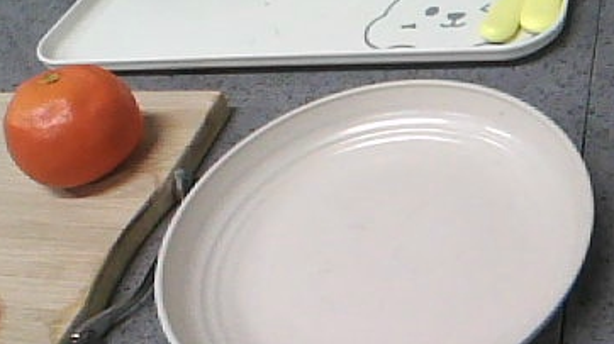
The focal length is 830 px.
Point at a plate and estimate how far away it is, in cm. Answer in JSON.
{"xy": [384, 243], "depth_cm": 38.9}
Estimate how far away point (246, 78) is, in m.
0.53
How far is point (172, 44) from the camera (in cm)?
58.8
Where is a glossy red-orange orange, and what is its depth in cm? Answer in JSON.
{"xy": [75, 122], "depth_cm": 44.2}
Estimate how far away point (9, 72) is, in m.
0.63
